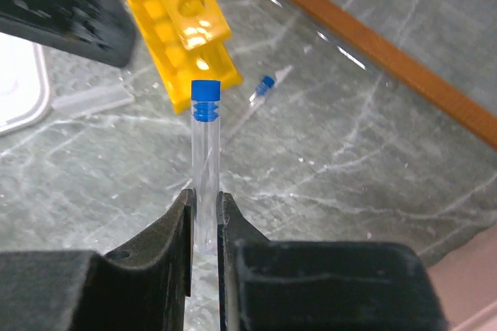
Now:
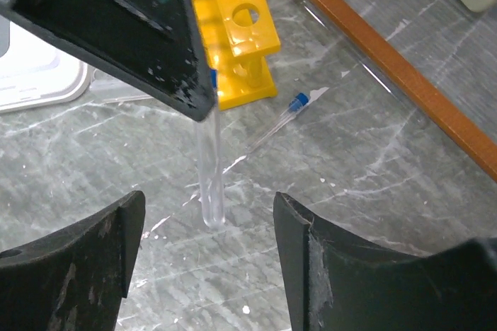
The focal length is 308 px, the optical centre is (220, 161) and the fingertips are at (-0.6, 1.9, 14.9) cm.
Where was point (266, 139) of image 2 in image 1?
[239, 128]
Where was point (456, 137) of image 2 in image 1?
[425, 95]
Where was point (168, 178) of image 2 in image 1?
[148, 183]
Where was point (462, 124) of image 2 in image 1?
[430, 81]
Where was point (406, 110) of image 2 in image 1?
[373, 76]
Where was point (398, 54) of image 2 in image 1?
[357, 21]
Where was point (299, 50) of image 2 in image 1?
[258, 33]
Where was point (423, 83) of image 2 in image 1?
[386, 45]
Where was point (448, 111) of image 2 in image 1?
[414, 70]
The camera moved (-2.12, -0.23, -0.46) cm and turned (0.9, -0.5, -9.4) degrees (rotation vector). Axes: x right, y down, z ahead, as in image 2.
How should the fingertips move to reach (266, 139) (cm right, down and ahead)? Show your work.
Match in image 1: (239, 128)
Lens distortion: small
With the camera's turn undone = (239, 128) rotated by (-0.9, 0.5, 9.4) degrees = (246, 137)
Shift in x = 246 - 266 = -20 px
Pixels from centre = 246 - 220 = 26 px
Depth = (focal length * move right - pixels from centre * move ahead) / shift = (308 * (-2.12) - 26 * (-0.46)) / (-20) = (-652.96 - (-11.96)) / (-20) = -641 / (-20) = 32.0 cm
Right of the camera = (x - centre x) * depth / focal length = (266 - 220) * 32.0 / 308 = 4.8 cm
Down from the camera = (y - centre y) * depth / focal length = (139 - 161) * 32.0 / 308 = -2.3 cm
From the fingertips = (right, down, depth) - fingertips = (4.8, -2.3, 32.0) - (-0.6, 1.9, 14.9) = (5.4, -4.2, 17.1) cm
Between the fingers? no
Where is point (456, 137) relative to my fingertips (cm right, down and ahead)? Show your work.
Match in image 1: (425, 95)
Lens distortion: small
With the camera's turn undone = (425, 95) rotated by (-0.9, 0.5, 9.4) degrees = (436, 134)
Shift in x = 436 - 456 = -20 px
Pixels from centre = 436 - 220 = 216 px
Depth = (focal length * move right - pixels from centre * move ahead) / shift = (308 * (-2.12) - 216 * (-0.46)) / (-20) = (-652.96 - (-99.36)) / (-20) = -553.6 / (-20) = 27.7 cm
Right of the camera ≈ 21.5 cm
Down from the camera ≈ -2.2 cm
From the fingertips = (right, down, depth) - fingertips = (21.5, -2.2, 27.7) - (-0.6, 1.9, 14.9) = (22.1, -4.1, 12.8) cm
Between the fingers? no
